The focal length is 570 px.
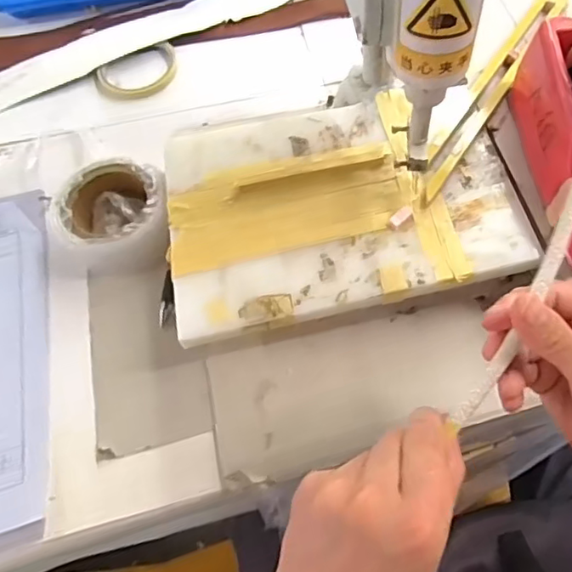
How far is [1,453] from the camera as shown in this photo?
19.26 inches

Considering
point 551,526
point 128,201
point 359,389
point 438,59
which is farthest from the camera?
point 551,526

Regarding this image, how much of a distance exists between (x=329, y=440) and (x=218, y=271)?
163 millimetres

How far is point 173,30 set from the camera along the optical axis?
0.649 metres

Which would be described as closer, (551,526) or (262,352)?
(262,352)

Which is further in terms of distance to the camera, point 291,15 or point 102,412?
point 291,15

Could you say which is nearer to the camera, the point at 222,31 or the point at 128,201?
the point at 128,201

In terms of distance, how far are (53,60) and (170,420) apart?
1.402 ft

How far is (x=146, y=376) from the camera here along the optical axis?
0.503 meters

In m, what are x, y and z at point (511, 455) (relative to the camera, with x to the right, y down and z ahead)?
(0.250, 0.186, 0.626)

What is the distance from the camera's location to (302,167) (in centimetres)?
49.7

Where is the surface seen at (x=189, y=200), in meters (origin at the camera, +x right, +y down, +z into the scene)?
(-0.082, -0.075, 0.497)

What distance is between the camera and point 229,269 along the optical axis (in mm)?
471

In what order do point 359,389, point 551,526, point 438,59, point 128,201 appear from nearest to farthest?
point 438,59, point 359,389, point 128,201, point 551,526

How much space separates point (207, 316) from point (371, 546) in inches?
9.45

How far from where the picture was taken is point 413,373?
48.4 cm

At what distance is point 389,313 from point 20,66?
0.494 meters

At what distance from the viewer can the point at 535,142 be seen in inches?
17.88

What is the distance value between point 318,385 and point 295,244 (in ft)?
0.392

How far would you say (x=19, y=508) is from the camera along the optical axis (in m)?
0.472

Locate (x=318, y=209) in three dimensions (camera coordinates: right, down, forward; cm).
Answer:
(2.8, -6.6, 48.2)

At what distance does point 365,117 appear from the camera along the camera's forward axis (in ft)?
1.697

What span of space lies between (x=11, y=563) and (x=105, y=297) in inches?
7.96
